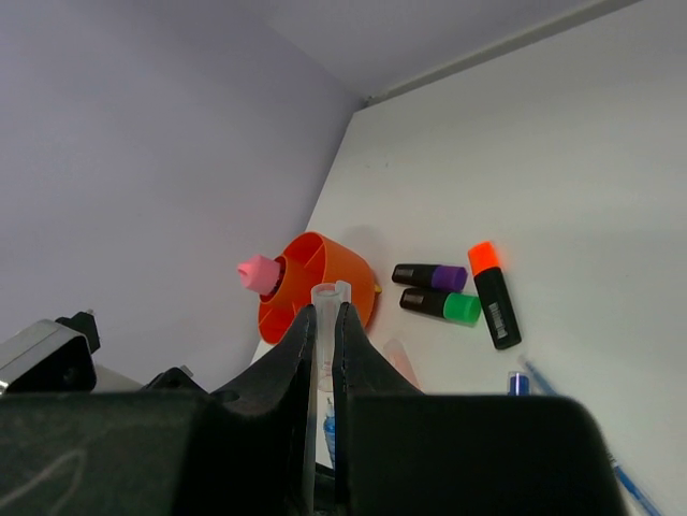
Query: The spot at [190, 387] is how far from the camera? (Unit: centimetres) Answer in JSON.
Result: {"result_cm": 22.5}
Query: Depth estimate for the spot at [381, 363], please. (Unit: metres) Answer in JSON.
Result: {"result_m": 0.094}
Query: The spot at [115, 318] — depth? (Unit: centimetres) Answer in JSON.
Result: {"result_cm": 64.1}
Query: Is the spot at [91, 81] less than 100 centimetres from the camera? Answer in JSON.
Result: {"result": true}
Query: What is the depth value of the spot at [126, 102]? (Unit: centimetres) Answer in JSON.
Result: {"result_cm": 62.7}
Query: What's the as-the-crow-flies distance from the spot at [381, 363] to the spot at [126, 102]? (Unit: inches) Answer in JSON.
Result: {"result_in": 26.8}
